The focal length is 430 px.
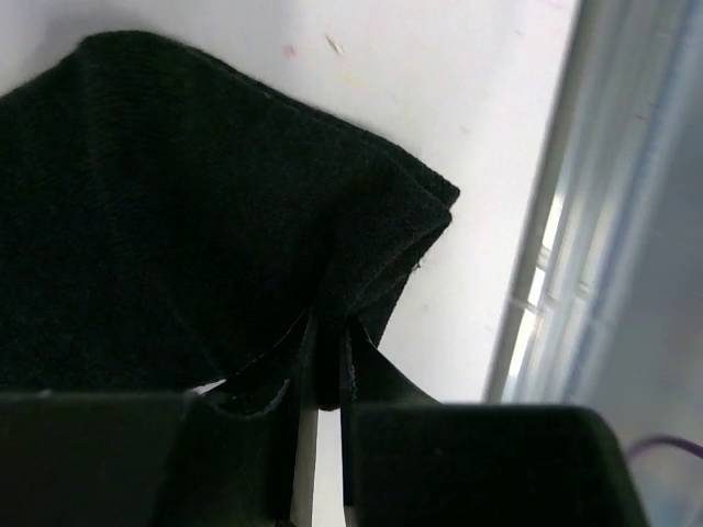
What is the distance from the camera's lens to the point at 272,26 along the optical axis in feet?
0.39

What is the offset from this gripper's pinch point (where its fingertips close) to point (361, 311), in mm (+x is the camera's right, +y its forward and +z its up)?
(10, -3, 2)

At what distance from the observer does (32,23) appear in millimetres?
93

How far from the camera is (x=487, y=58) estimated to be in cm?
16.0

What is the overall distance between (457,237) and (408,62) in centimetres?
7.4

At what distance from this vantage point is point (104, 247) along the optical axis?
0.11m

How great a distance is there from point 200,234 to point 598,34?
18.7cm

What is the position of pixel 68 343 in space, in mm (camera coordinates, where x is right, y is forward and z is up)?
(-78, 118, -21)

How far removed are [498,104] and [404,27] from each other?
5.4 centimetres

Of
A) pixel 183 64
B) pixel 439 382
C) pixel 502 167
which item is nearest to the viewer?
pixel 183 64

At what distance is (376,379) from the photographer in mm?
86

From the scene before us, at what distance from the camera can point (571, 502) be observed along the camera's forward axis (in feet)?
0.10

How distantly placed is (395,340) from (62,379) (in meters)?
0.12

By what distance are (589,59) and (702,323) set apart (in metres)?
0.31

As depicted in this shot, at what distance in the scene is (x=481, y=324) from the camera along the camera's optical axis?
0.699 feet

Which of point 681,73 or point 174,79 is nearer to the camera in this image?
point 174,79

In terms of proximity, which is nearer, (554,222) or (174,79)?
(174,79)

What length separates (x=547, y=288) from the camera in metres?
0.23

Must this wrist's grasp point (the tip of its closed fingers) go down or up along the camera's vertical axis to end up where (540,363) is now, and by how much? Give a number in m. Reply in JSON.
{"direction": "down", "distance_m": 0.040}

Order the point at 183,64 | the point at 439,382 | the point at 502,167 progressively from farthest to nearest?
the point at 439,382, the point at 502,167, the point at 183,64

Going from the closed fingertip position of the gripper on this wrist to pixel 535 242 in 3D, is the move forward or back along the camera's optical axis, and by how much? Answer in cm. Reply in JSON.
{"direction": "forward", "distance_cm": 6.3}

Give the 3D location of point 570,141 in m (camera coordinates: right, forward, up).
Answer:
(0.103, 0.199, 0.059)

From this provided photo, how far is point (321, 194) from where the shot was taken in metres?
0.14

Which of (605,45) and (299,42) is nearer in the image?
(299,42)

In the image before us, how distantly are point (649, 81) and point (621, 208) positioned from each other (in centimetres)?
6.5

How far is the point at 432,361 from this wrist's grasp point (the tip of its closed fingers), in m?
0.07

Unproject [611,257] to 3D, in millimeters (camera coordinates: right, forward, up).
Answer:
(153, 250, 5)
